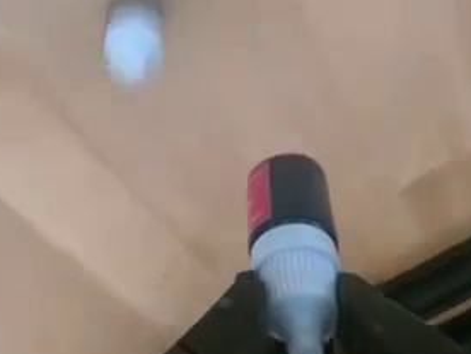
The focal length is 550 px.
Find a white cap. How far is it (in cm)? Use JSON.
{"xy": [132, 43], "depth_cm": 15.5}
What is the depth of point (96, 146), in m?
0.215
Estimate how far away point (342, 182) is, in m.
0.244
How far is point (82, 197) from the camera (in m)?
0.228
